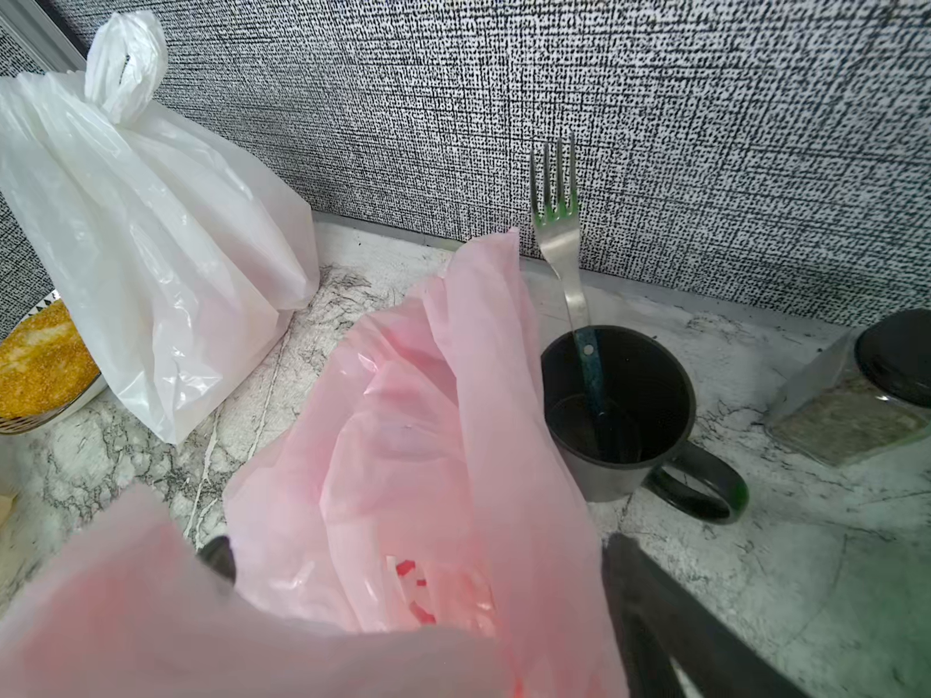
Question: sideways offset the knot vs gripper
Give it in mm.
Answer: 199 millimetres left, more or less.

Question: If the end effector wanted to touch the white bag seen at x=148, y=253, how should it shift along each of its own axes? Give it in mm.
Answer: Estimate: 214 millimetres left, 7 millimetres up and 235 millimetres forward.

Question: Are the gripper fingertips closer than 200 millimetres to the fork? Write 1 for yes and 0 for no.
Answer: 1

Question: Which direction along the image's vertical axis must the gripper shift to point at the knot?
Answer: Up, in its own frame.

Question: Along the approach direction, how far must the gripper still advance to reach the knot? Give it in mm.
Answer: That'd be 230 millimetres.

